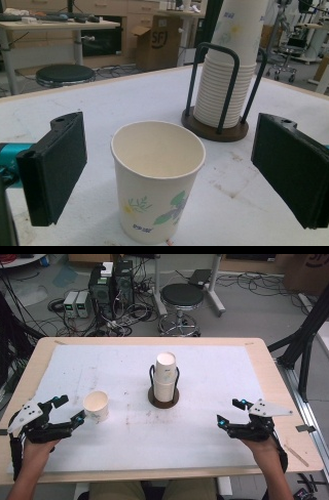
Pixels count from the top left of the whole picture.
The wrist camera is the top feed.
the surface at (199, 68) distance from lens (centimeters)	72.2
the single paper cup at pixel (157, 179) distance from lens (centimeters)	13.7
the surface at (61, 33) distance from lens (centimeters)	183.9
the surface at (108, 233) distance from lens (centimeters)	18.4
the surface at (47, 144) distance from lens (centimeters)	6.9
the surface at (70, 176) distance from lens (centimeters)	8.3
